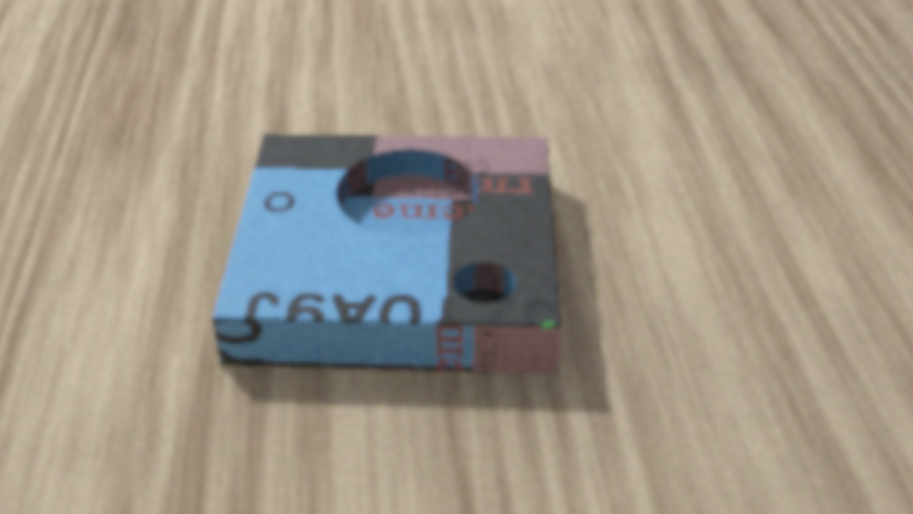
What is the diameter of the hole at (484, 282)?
Around 1.3 cm
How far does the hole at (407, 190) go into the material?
Around 0.8 cm
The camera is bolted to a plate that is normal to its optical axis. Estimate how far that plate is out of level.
Around 50°
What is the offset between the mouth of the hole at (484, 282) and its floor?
Around 0.8 cm
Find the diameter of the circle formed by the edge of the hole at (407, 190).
Around 3.3 cm
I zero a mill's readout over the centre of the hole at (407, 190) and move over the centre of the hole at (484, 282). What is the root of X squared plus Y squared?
Around 3.5 cm
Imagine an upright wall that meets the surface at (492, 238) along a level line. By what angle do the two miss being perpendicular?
Around 0°
